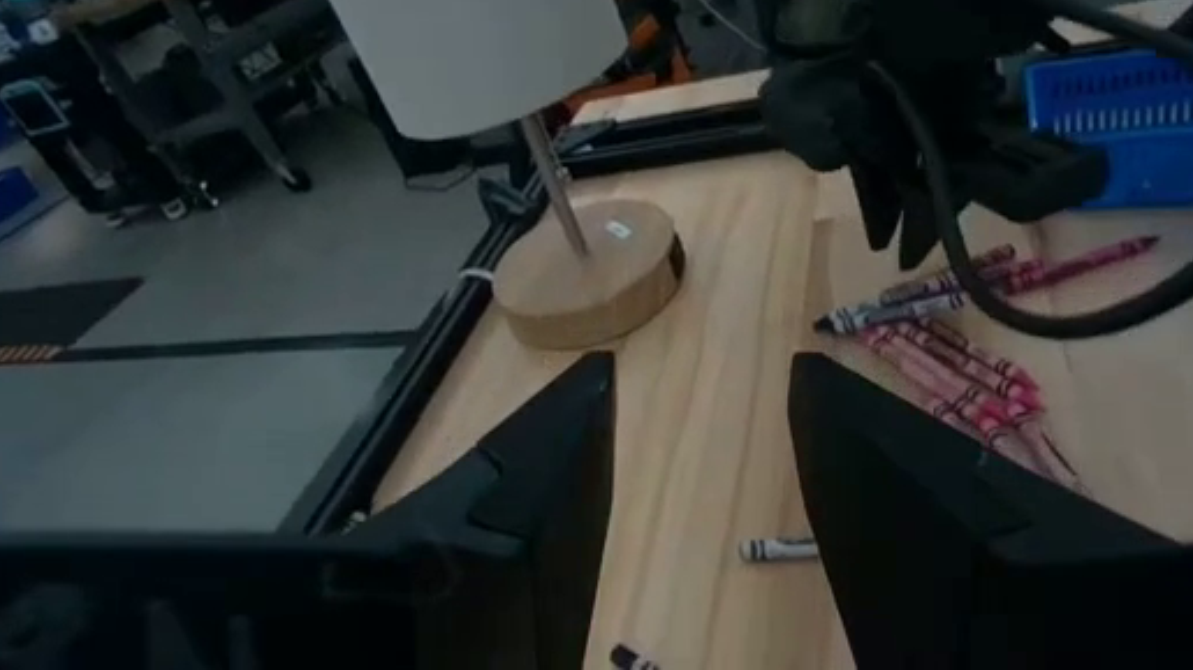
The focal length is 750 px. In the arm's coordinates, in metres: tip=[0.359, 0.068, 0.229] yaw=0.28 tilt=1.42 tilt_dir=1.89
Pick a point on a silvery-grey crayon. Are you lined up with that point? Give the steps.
Silvery-grey crayon: at (784, 545)
Going straight down, the gripper lands: below the picture
Offset right in the picture: about -0.007 m
Offset up in the picture: about 0.150 m
Picture right, in the arm's axes = (cos(yaw), sin(yaw)) = (cos(0.28), sin(0.28)) = (0.961, 0.276)
Picture up, in the arm's axes = (-sin(yaw), cos(yaw)) = (-0.276, 0.961)
Move = offset right * picture right + offset up * picture up = -0.007 * (0.961, 0.276) + 0.150 * (-0.276, 0.961) = (-0.048, 0.142) m
Goal = tip + move = (0.359, 0.068) + (-0.048, 0.142) = (0.311, 0.210) m
Distance to move = sqrt((-0.048)^2 + 0.142^2) = 0.150 m
Lined up (within 0.02 m)? 0.150 >= 0.02, so no
